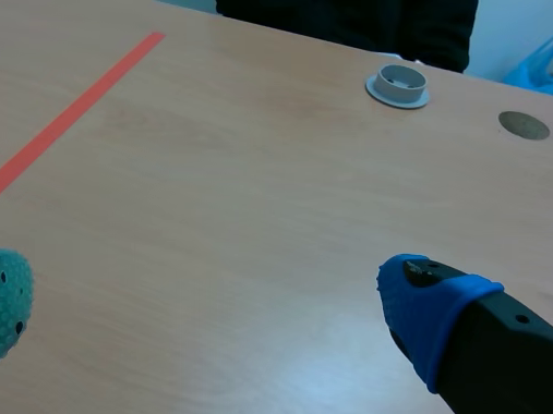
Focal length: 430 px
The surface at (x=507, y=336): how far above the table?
It's 20.9 cm up.
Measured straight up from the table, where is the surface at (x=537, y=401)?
Its height is 20.8 cm.
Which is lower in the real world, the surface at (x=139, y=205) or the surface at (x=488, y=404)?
It's the surface at (x=139, y=205).
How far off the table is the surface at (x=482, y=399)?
It's 19.5 cm up.
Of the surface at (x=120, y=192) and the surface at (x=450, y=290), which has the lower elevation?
The surface at (x=120, y=192) is lower.
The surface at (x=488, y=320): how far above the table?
It's 20.7 cm up.
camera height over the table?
It's 27.0 cm up.
